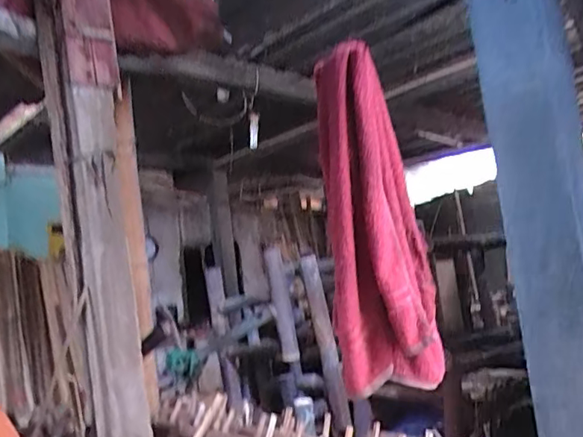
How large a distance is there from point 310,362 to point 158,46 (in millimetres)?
1542

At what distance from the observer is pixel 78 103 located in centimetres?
198.5

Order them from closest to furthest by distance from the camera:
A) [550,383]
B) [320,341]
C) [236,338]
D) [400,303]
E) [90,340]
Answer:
[400,303] < [550,383] < [90,340] < [320,341] < [236,338]

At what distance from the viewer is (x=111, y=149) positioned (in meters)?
1.950

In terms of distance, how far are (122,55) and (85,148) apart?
1.811 feet

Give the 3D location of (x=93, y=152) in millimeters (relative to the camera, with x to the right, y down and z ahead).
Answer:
(-691, -231, 1950)

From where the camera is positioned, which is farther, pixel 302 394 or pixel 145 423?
pixel 302 394

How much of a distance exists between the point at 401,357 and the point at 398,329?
47 millimetres

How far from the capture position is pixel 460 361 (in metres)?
2.515

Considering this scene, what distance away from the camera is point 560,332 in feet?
5.280

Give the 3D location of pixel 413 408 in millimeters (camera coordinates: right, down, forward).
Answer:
(536, 836, 2454)

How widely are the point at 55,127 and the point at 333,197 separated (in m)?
1.522

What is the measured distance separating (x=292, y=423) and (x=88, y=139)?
3.904 ft

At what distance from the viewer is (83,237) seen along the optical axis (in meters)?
1.973

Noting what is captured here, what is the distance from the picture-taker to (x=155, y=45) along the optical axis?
2.194 metres

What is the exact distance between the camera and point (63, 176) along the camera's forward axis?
2066 millimetres

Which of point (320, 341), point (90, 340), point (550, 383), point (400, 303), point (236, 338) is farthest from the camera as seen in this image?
point (236, 338)

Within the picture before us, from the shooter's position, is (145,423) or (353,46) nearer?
(353,46)

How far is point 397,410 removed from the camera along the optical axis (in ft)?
8.233

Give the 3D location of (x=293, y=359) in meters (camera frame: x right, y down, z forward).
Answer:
(0.011, 0.666, 2.624)

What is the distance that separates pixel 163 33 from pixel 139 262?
0.967 meters

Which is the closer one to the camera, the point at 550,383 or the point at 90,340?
the point at 550,383

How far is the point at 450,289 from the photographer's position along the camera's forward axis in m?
2.843
